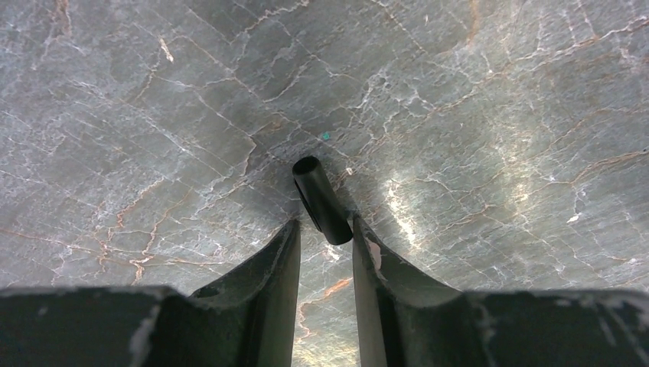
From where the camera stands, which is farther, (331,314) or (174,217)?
(331,314)

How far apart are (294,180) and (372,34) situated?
0.06 m

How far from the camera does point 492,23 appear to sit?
9.1cm

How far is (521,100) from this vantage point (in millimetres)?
108

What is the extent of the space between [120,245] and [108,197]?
35 millimetres

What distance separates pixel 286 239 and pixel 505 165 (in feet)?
0.29

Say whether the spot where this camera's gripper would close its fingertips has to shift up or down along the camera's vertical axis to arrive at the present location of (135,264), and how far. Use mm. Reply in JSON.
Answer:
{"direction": "down", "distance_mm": 23}

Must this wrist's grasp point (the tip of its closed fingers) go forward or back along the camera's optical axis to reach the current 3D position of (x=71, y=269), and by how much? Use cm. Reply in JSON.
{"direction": "forward", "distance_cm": 2.4}

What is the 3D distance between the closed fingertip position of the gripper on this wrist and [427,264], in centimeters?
6.2

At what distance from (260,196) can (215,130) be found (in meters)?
0.03

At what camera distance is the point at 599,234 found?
157 millimetres

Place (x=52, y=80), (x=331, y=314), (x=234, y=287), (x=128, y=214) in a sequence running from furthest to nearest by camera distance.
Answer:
(x=331, y=314), (x=128, y=214), (x=52, y=80), (x=234, y=287)

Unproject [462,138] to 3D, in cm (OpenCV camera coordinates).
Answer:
(4.8, -1.6, 11.8)

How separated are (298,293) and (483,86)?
0.476 feet

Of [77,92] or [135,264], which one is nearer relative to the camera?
[77,92]

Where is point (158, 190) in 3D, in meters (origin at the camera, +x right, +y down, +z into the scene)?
(-0.070, 0.003, 0.134)

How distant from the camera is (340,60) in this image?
0.323ft

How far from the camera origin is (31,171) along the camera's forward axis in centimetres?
12.7

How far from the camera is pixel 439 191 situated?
0.14 m

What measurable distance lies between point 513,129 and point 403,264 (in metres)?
0.06

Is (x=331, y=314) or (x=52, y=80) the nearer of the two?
(x=52, y=80)

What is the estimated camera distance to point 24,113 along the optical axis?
0.11 m

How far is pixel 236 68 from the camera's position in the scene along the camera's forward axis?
0.10m

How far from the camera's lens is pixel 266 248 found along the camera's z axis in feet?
0.35

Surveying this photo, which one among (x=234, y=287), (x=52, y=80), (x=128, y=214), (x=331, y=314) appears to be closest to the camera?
(x=234, y=287)

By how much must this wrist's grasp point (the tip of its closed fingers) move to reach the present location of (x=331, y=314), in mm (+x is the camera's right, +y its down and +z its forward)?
(3, 64, 60)

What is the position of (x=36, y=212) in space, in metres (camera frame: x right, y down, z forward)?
(-0.128, 0.012, 0.143)
